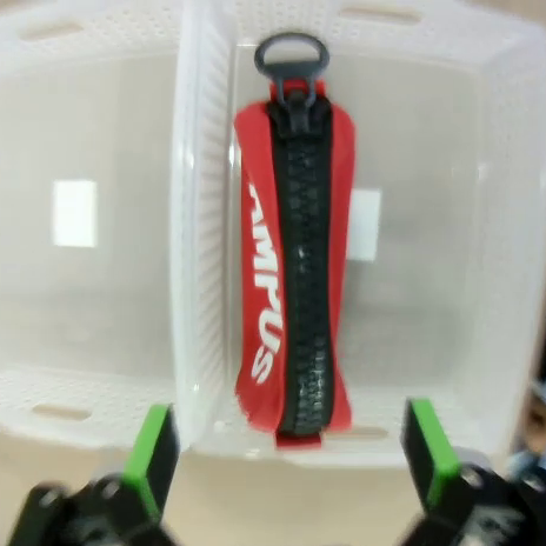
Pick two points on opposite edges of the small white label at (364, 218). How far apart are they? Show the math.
Actual size ≈ 5.1 cm
Edges: (360, 260), (367, 189)
Size in the image = √((367 − 360)² + (260 − 189)²) = 71 px
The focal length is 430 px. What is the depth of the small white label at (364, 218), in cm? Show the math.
Depth = focal length × actual size ÷ size in the image = 430 × 5.1 ÷ 71 = 30.9 cm
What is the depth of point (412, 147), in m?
0.284
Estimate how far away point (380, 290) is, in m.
0.309
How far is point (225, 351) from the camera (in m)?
0.318
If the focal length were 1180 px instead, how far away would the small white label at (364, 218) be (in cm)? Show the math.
Depth = focal length × actual size ÷ size in the image = 1180 × 5.1 ÷ 71 = 84.8 cm
